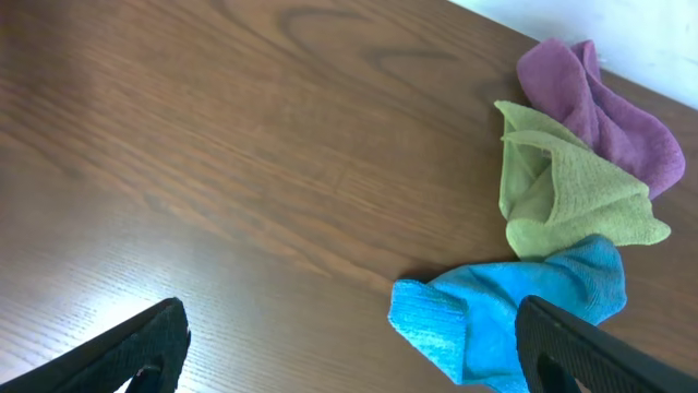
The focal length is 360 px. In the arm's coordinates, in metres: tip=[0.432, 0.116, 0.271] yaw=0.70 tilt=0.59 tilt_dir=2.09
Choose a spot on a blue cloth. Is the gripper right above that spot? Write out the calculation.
Blue cloth: at (452, 314)
Spot straight below the gripper: (314, 269)
Offset right in the picture ≈ 0.126 m
Offset up in the picture ≈ -0.038 m
Picture right, in the arm's axes = (cos(yaw), sin(yaw)) = (cos(0.70), sin(0.70)) = (0.765, 0.644)
Picture up, in the arm's axes = (-sin(yaw), cos(yaw)) = (-0.644, 0.765)
Move = offset right × picture right + offset up × picture up = 0.126 × (0.765, 0.644) + (-0.038) × (-0.644, 0.765) = (0.121, 0.052) m
New position = tip + move = (0.432, 0.116) + (0.121, 0.052) = (0.553, 0.168) m
Distance to move = √(0.121² + 0.052²) = 0.132 m
Lined up (within 0.02 m)? 0.132 ≥ 0.02, so no
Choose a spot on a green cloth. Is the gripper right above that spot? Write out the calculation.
Green cloth: at (573, 198)
Spot straight below the gripper: (314, 269)
Offset right in the picture ≈ 0.228 m
Offset up in the picture ≈ 0.067 m
Picture right, in the arm's axes = (cos(yaw), sin(yaw)) = (cos(0.70), sin(0.70)) = (0.765, 0.644)
Picture up, in the arm's axes = (-sin(yaw), cos(yaw)) = (-0.644, 0.765)
Move = offset right × picture right + offset up × picture up = 0.228 × (0.765, 0.644) + 0.067 × (-0.644, 0.765) = (0.131, 0.198) m
New position = tip + move = (0.432, 0.116) + (0.131, 0.198) = (0.563, 0.314) m
Distance to move = √(0.131² + 0.198²) = 0.237 m
Lined up (within 0.02 m)? 0.237 ≥ 0.02, so no
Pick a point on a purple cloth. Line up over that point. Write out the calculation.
Purple cloth: at (624, 132)
Spot straight below the gripper: (314, 269)
Offset right in the picture ≈ 0.336 m
Offset up in the picture ≈ 0.149 m
Picture right, in the arm's axes = (cos(yaw), sin(yaw)) = (cos(0.70), sin(0.70)) = (0.765, 0.644)
Picture up, in the arm's axes = (-sin(yaw), cos(yaw)) = (-0.644, 0.765)
Move = offset right × picture right + offset up × picture up = 0.336 × (0.765, 0.644) + 0.149 × (-0.644, 0.765) = (0.161, 0.330) m
New position = tip + move = (0.432, 0.116) + (0.161, 0.330) = (0.593, 0.446) m
Distance to move = √(0.161² + 0.330²) = 0.367 m
Lined up before moving (within 0.02 m)? 0.367 ≥ 0.02, so no
